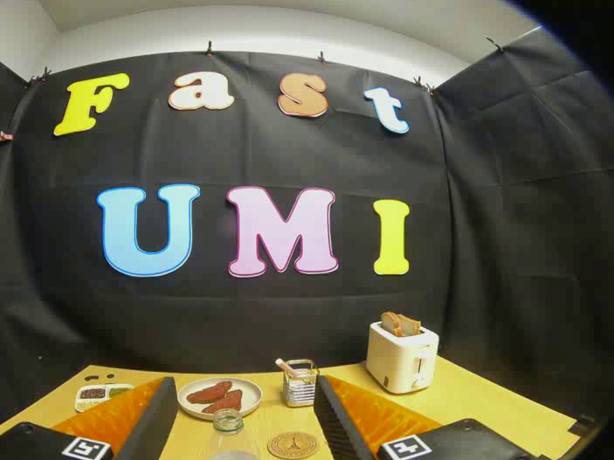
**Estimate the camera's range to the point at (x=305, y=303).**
It's 85.4 cm away.

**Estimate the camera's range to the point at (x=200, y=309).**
It's 74.4 cm away.

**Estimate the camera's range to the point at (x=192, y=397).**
It's 51.8 cm away.

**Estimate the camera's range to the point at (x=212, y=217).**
It's 80.1 cm away.

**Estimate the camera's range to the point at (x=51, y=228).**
It's 62.0 cm away.

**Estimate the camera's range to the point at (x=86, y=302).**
It's 62.9 cm away.

